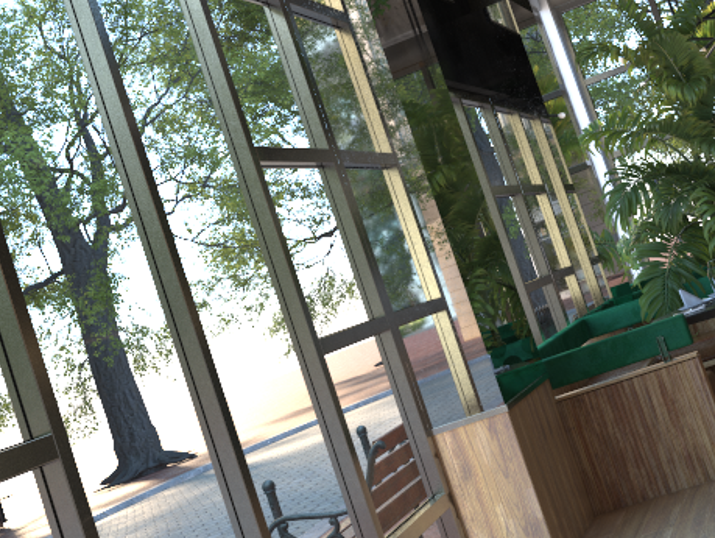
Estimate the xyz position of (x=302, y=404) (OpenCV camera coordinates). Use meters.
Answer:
(-0.20, 0.51, 5.36)

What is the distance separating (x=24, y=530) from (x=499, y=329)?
11.5 ft

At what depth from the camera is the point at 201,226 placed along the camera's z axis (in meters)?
5.03

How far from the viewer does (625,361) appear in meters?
7.18

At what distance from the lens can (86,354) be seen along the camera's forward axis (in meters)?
4.05

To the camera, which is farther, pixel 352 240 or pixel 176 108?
pixel 352 240

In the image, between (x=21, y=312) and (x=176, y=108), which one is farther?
(x=176, y=108)

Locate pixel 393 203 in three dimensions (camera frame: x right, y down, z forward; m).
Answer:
(0.17, -0.31, 6.44)

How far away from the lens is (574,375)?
7269 mm

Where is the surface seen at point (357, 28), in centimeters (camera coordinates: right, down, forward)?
(0, -112, 643)

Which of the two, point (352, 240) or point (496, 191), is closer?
point (352, 240)

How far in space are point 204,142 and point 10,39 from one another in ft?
3.94

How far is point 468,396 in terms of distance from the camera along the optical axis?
6.39 meters

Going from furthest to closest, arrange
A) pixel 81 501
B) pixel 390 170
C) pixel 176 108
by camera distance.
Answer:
pixel 390 170 → pixel 176 108 → pixel 81 501

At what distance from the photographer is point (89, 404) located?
3989 mm

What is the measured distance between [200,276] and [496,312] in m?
2.23

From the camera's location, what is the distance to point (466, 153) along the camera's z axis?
7280 mm

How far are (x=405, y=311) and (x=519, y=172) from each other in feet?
13.3

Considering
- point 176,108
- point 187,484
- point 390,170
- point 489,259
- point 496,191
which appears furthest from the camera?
point 496,191

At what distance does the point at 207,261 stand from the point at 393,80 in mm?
1778

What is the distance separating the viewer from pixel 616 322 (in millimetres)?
10012

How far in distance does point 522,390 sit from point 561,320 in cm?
355

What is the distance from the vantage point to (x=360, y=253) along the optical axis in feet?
21.1
